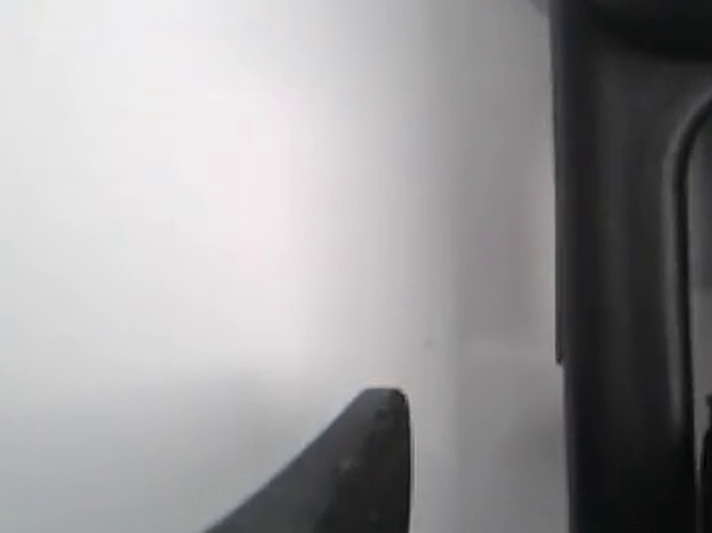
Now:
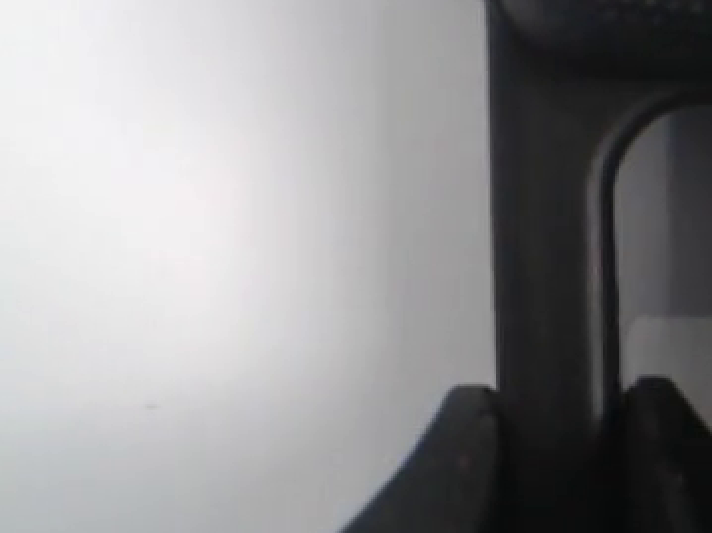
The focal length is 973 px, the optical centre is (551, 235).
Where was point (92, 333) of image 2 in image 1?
out of view
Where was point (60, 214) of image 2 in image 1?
out of view
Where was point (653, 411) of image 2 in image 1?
on the gripper
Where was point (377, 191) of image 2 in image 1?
out of view
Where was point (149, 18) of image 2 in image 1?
out of view
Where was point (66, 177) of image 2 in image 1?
out of view
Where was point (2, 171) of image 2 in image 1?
out of view
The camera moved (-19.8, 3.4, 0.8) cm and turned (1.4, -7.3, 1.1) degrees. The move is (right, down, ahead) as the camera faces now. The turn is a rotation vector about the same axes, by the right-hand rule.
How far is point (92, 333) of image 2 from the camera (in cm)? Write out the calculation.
Match in image 1: out of view, so can't triangulate
Estimated depth ≈ 15.2 cm
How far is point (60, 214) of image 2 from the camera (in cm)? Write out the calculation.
Match in image 1: out of view, so can't triangulate
Estimated depth ≈ 15.2 cm
